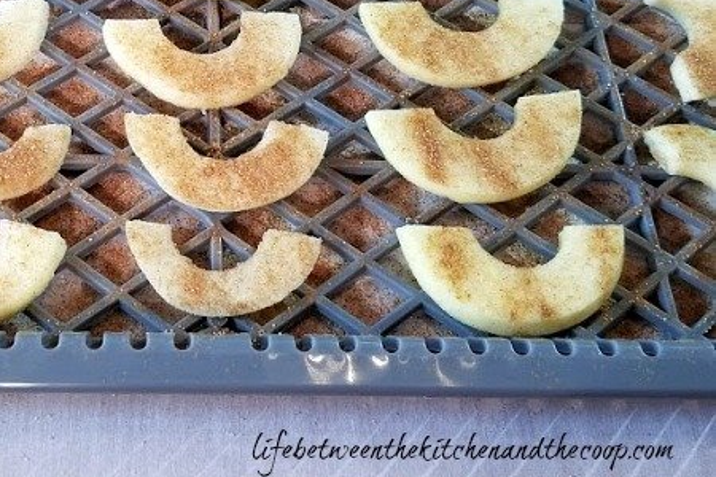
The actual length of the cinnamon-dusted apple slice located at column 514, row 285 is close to 0.06 metres.
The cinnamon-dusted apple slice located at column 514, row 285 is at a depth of 0.57 metres.
